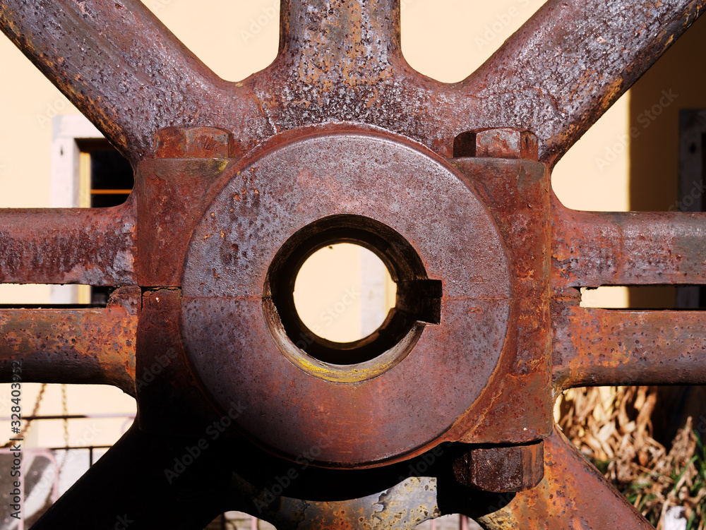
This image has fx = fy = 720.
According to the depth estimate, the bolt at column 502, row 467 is 435 millimetres from the camera.
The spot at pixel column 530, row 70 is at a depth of 459 millimetres.
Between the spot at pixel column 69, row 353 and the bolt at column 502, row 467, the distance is 276 millimetres.
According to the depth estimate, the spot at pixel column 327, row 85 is 450 millimetres from the camera.
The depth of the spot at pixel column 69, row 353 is 449 millimetres.
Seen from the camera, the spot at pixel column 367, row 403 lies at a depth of 416 millimetres.
